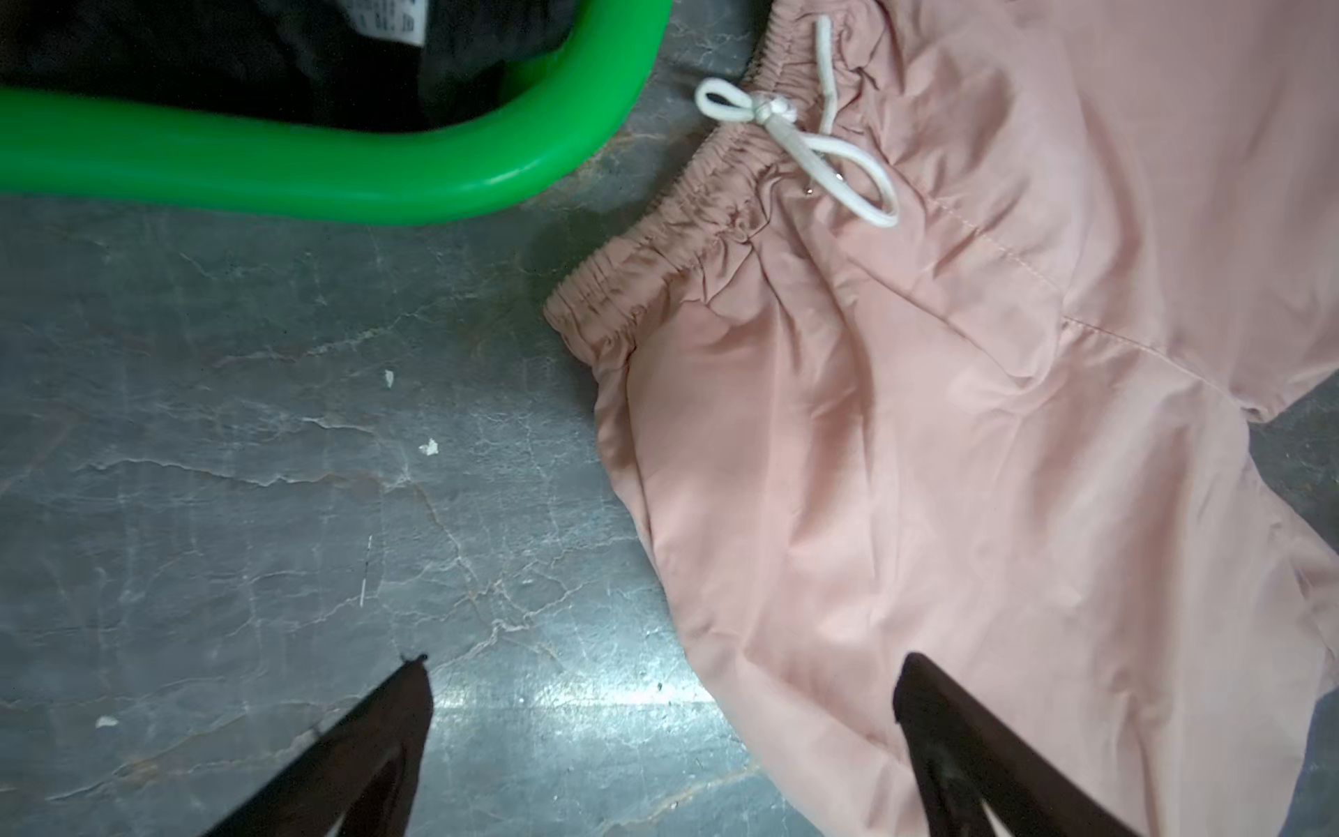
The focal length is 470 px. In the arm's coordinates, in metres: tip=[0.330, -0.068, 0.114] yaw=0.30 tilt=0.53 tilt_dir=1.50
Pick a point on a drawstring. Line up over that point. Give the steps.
Drawstring: at (769, 111)
Where the gripper would land: (605, 550)
Error right in the image ≈ 0.060 m
Error up in the image ≈ 0.164 m
Image right, in the arm's axes = (cos(yaw), sin(yaw)) = (cos(0.30), sin(0.30)) = (0.955, 0.296)
Image up, in the arm's axes = (-sin(yaw), cos(yaw)) = (-0.296, 0.955)
Move = error right × image right + error up × image up = 0.060 × (0.955, 0.296) + 0.164 × (-0.296, 0.955) = (0.009, 0.174) m
Goal = tip + move = (0.330, -0.068) + (0.009, 0.174) = (0.339, 0.106) m
Distance to move = √(0.009² + 0.174²) = 0.174 m
Lined up already (within 0.02 m)? 0.174 ≥ 0.02, so no
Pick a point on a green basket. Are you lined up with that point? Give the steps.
Green basket: at (174, 144)
Where the gripper would land: (605, 550)
Error right in the image ≈ -0.089 m
Error up in the image ≈ 0.098 m
Image right, in the arm's axes = (cos(yaw), sin(yaw)) = (cos(0.30), sin(0.30)) = (0.955, 0.296)
Image up, in the arm's axes = (-sin(yaw), cos(yaw)) = (-0.296, 0.955)
Move = error right × image right + error up × image up = -0.089 × (0.955, 0.296) + 0.098 × (-0.296, 0.955) = (-0.114, 0.067) m
Goal = tip + move = (0.330, -0.068) + (-0.114, 0.067) = (0.216, -0.001) m
Distance to move = √((-0.114)² + 0.067²) = 0.132 m
Lined up (within 0.02 m)? 0.132 ≥ 0.02, so no
